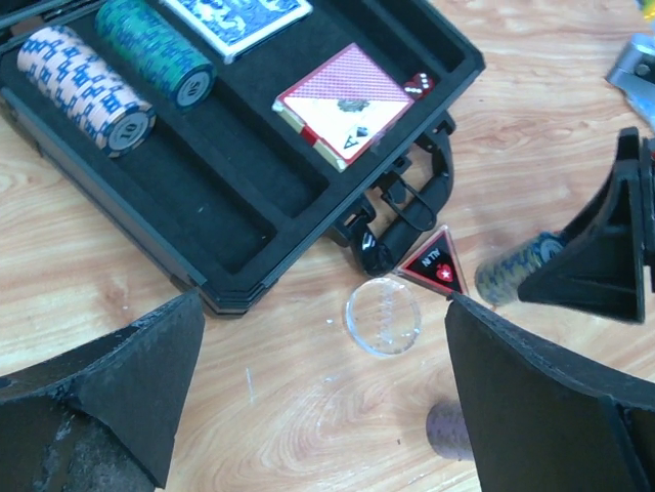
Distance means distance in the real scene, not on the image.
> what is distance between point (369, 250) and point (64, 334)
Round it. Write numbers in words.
Twenty centimetres
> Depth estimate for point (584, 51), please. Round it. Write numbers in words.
Fifty-seven centimetres
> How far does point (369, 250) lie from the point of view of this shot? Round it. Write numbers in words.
Thirty-one centimetres
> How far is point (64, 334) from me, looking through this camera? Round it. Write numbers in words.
Twenty-six centimetres
